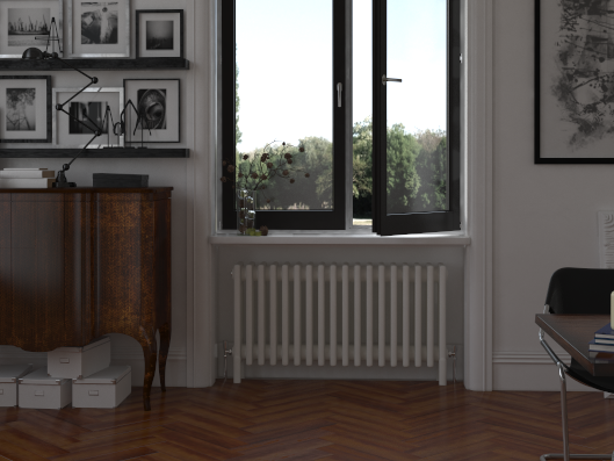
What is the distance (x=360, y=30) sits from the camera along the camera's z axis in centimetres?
936

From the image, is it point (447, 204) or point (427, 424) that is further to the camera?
point (447, 204)

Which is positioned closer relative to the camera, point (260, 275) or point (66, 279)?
point (66, 279)

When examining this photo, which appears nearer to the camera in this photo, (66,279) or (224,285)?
(66,279)

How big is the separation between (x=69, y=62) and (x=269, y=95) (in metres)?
1.24

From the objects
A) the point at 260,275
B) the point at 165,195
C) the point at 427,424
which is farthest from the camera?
the point at 260,275

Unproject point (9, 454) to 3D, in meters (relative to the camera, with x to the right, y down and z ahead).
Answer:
(-1.37, 1.03, 4.80)

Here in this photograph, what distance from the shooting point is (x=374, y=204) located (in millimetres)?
5830

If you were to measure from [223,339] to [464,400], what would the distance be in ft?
5.31

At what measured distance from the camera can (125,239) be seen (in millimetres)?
5563

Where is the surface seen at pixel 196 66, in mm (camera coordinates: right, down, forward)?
(-658, -977, 6094)

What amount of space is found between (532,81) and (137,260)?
2.51 m

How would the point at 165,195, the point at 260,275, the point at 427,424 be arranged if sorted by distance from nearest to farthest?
the point at 427,424
the point at 165,195
the point at 260,275

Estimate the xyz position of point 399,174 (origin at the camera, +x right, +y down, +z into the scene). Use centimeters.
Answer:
(54, -32, 596)

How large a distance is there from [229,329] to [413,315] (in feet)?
3.85

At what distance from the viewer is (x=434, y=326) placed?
653 cm

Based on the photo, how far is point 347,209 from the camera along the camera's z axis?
6.40 metres

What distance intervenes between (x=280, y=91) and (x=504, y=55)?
139 cm

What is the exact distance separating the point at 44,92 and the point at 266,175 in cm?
143

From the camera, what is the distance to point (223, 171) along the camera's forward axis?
6.41 m

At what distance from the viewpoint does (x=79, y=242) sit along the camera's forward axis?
217 inches

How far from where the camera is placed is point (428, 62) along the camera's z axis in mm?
6102

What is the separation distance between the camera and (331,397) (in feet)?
19.5
